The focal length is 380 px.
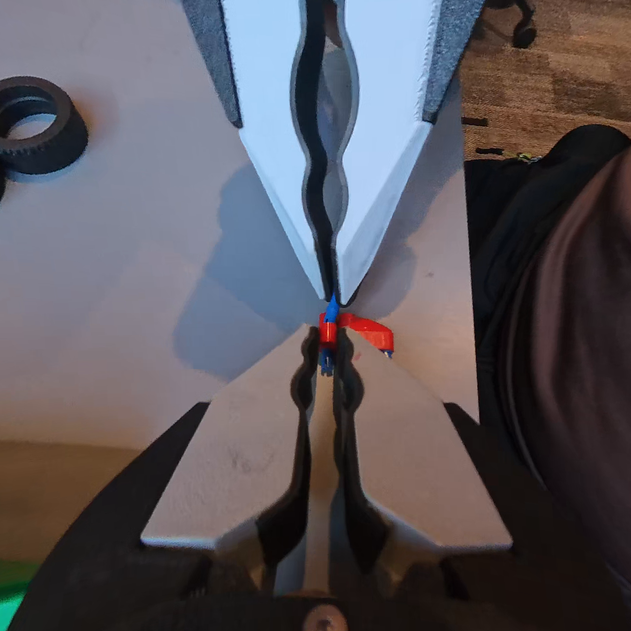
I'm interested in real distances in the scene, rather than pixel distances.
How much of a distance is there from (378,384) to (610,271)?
0.178 meters

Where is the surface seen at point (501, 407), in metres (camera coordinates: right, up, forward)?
(0.134, -0.069, 0.257)

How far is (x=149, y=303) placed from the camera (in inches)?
6.50

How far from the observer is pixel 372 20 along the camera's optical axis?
0.110 m

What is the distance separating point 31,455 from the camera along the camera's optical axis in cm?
13.7

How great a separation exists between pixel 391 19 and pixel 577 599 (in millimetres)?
133

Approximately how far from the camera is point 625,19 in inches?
54.65

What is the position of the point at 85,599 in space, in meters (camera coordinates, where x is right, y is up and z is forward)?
(-0.034, -0.043, 0.052)

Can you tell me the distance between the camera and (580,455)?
0.198m

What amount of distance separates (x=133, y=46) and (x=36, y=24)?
51 mm

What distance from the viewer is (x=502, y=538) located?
0.192ft

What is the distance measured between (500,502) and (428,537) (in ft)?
0.055

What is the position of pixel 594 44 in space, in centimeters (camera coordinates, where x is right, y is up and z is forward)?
(91.7, 85.4, 133.2)

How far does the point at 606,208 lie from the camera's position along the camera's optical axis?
0.223 m

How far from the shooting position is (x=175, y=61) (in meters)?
0.222

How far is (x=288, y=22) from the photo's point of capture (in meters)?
0.119
